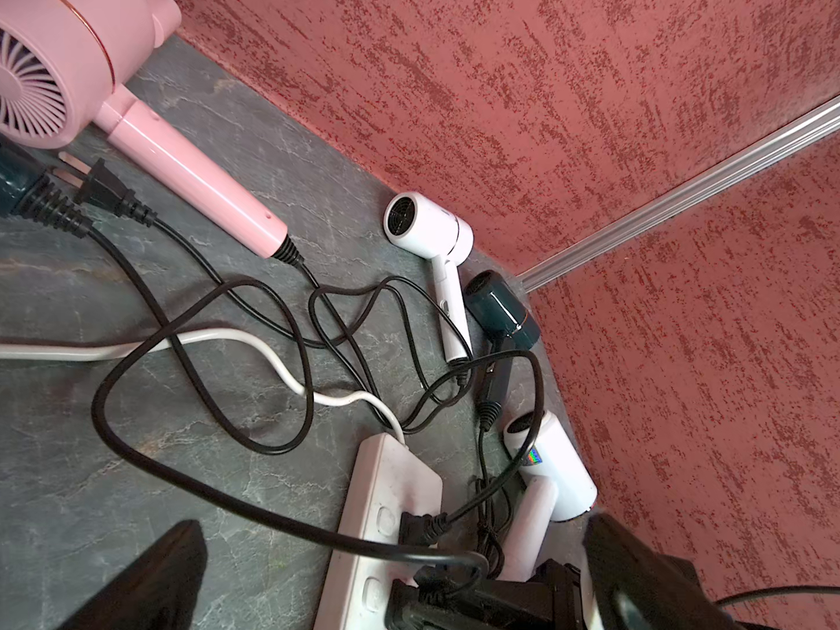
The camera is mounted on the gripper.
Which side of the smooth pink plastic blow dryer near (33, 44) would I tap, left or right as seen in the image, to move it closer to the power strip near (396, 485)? left
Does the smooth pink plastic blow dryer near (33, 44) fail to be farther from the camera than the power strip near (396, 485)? yes
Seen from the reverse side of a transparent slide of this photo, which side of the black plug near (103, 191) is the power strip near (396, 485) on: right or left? left
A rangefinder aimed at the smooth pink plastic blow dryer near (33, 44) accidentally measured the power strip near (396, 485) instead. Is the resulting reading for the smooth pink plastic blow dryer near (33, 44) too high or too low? too high
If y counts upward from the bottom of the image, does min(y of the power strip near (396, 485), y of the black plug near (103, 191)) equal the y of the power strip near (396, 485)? yes
